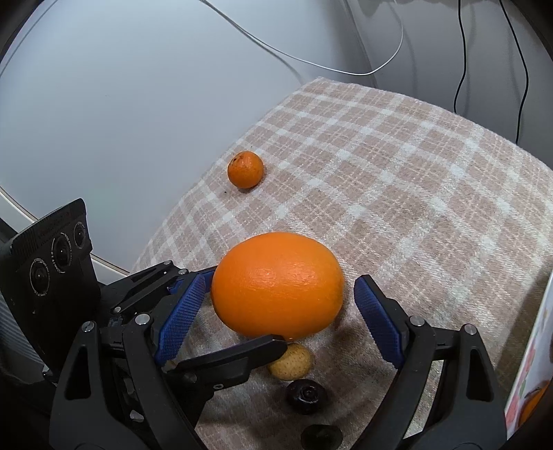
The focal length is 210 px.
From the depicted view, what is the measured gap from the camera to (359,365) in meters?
0.098

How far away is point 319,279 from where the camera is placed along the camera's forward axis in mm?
95

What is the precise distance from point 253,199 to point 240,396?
0.178m

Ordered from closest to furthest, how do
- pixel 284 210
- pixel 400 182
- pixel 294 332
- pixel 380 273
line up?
pixel 294 332 < pixel 380 273 < pixel 400 182 < pixel 284 210

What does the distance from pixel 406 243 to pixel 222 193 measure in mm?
198

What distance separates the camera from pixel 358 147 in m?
0.178

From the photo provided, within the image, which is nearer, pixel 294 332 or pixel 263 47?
pixel 294 332

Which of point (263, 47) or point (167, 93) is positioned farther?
point (263, 47)

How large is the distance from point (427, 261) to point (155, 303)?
0.617ft

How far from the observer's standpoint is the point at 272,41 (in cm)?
23.5

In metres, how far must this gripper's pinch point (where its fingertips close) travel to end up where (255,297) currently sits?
0.039

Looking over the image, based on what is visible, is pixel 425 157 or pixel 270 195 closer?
pixel 425 157

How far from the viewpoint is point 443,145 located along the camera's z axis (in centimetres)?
13.3

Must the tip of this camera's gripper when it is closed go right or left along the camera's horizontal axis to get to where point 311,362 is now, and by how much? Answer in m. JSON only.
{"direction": "right", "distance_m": 0.018}

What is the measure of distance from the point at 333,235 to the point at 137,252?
30.5 cm

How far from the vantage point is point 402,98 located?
0.180 meters

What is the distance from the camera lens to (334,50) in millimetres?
292

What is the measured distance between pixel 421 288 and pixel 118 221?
0.355m

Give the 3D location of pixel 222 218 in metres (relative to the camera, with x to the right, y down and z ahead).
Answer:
(-0.057, -0.001, 0.215)

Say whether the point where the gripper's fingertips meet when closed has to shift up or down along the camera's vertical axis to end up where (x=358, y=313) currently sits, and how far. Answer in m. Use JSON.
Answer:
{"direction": "down", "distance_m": 0.021}

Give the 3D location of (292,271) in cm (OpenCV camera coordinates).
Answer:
(0.6, 2.4, 9.4)

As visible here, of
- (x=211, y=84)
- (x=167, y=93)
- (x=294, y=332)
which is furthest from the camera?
(x=211, y=84)

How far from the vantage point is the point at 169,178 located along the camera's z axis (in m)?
0.267

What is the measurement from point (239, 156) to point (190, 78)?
0.137m

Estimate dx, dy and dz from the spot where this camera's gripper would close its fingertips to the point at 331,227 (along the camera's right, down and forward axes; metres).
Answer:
(0.038, -0.030, 0.025)

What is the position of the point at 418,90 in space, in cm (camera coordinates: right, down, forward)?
(27.9, -25.4, 29.6)

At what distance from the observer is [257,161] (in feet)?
0.686
